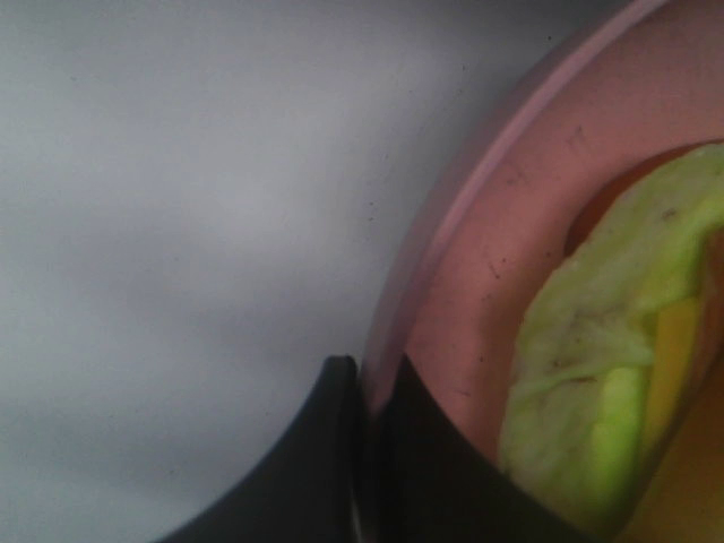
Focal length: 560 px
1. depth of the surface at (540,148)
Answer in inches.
4.7 inches
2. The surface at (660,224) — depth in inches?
4.7 inches
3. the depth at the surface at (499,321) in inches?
5.1 inches
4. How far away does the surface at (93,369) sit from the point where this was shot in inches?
7.8 inches
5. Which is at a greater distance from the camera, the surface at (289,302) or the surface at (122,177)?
the surface at (289,302)
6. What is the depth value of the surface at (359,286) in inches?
8.9 inches
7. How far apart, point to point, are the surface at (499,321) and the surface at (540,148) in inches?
1.6 inches
